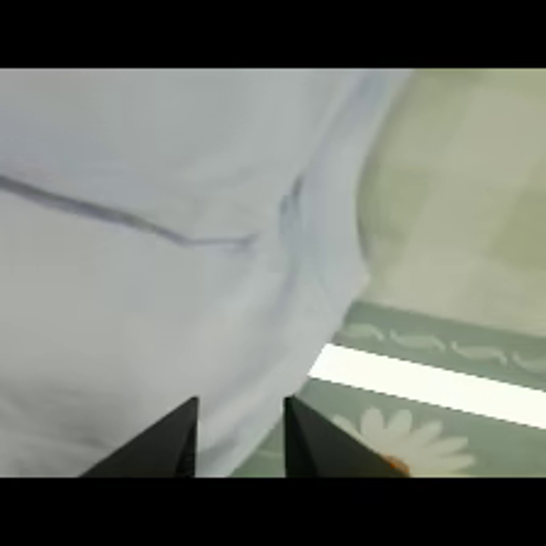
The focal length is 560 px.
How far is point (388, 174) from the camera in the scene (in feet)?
0.872

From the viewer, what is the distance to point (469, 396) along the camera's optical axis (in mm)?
340

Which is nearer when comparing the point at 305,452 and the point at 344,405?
the point at 305,452

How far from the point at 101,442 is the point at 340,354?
18.3cm

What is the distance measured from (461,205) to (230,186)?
0.371 ft

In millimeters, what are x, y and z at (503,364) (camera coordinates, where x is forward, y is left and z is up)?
(326, -155, -35)

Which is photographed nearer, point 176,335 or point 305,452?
point 305,452

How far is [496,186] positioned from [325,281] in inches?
3.72

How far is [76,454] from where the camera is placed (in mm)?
406

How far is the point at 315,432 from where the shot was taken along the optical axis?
160 millimetres

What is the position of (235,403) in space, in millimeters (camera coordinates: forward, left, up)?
(360, 1, -64)

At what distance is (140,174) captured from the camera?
277 mm

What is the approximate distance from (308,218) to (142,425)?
18.9 cm

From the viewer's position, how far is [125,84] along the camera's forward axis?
250mm

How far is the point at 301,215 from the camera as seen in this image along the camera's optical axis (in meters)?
0.283

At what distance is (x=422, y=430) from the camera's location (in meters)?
0.359

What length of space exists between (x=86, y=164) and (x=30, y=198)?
1.53 inches

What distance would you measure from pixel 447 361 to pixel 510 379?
0.130 ft

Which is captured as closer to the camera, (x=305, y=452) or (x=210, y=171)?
(x=305, y=452)

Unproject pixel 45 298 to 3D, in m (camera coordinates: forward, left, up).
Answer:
(0.325, 0.112, 0.003)

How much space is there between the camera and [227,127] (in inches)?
10.22
